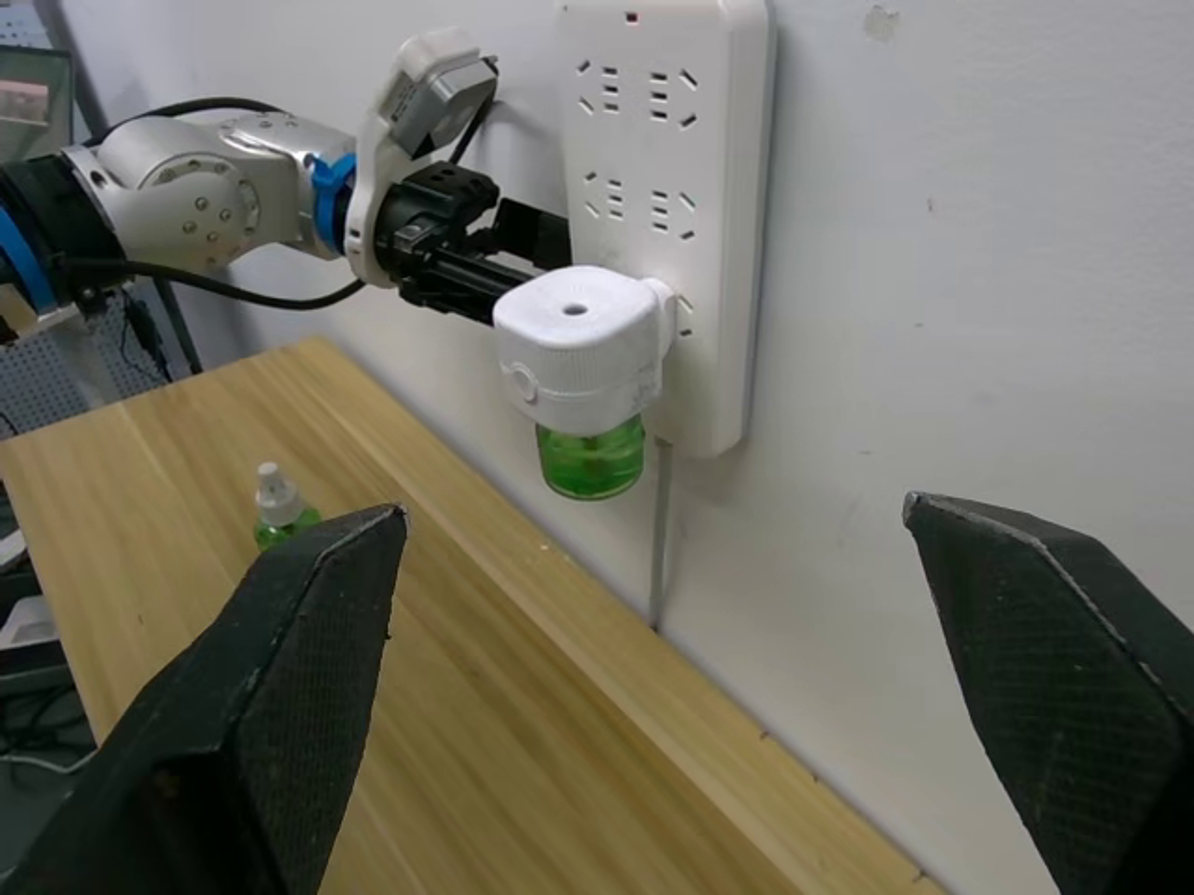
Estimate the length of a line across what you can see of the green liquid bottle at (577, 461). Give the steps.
Actual size ≈ 4.3 cm
Endpoints: (542, 465), (642, 456)
Size in pixels = √((642 − 542)² + (465 − 456)²) = 100 px
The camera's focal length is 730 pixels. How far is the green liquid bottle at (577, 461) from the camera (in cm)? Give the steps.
Depth = focal length × actual size ÷ size in pixels = 730 × 4.3 ÷ 100 = 31.4 cm
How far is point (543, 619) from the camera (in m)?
0.47
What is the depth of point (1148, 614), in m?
0.07
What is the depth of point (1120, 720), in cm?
6.3
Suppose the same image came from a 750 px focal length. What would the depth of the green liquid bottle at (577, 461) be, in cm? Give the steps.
Depth = focal length × actual size ÷ size in pixels = 750 × 4.3 ÷ 100 = 32.2 cm
